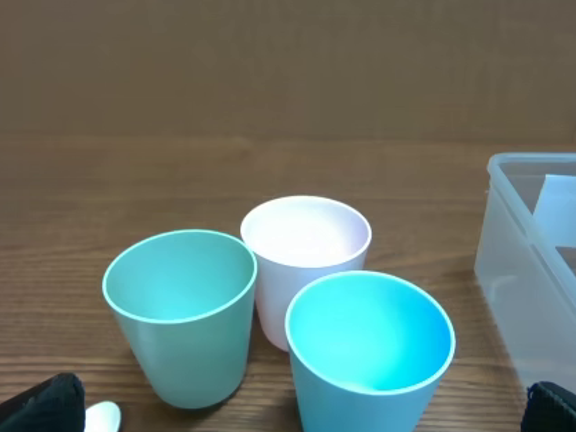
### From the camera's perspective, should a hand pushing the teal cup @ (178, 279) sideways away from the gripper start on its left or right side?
right

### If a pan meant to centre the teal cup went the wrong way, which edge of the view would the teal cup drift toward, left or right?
left

